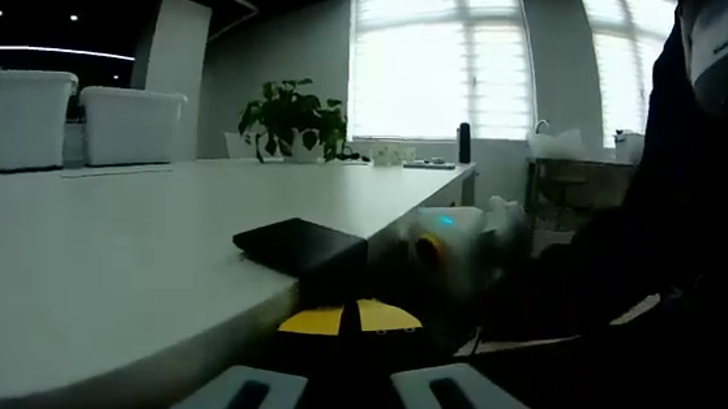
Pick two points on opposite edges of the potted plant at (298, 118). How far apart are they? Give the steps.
True size ~ 38.6 cm
Endpoints: (240, 120), (343, 118)
Apparent size = sqrt((343 - 240)**2 + (120 - 118)**2) = 103 px
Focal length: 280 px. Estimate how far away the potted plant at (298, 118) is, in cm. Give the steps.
Depth = focal length * true size / apparent size = 280 * 38.6 / 103 = 104.9 cm
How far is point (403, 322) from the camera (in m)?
0.08
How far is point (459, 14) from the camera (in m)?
2.13
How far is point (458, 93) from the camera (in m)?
2.19
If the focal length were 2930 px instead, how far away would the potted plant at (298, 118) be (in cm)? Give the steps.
Depth = focal length * true size / apparent size = 2930 * 38.6 / 103 = 1098.0 cm
